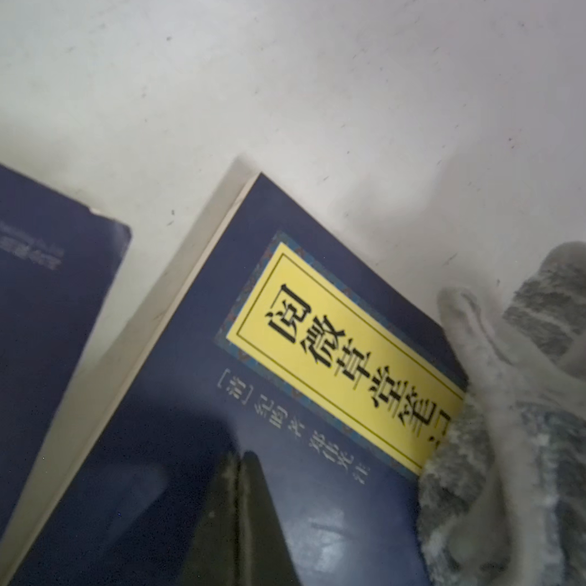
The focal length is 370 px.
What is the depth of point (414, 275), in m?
0.128
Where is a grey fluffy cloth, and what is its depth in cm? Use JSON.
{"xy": [578, 451], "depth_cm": 9.7}
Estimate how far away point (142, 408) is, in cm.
9.3
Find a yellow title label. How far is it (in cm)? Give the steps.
Pixel: (341, 359)
Opposite edges: (314, 402), (373, 318)
Apparent span = √((373 − 314)² + (402 − 318)²) = 103 px
Real span ≈ 3.1 cm
Distance from the camera = focal length × real span / apparent span = 370 × 3.1 / 103 = 11.1 cm
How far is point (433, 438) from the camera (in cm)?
12.4
